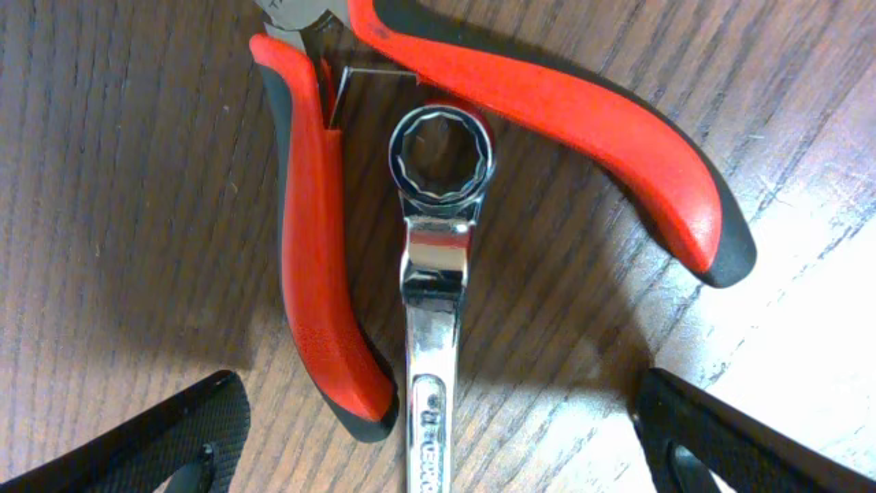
The sideways and vertical offset from the gripper's axis to the silver wrench is 0 centimeters right and 4 centimeters up.
The Euclidean distance from the gripper fingertips to the pliers is 7 centimeters.
The distance between the lens and the silver wrench is 8 centimeters.
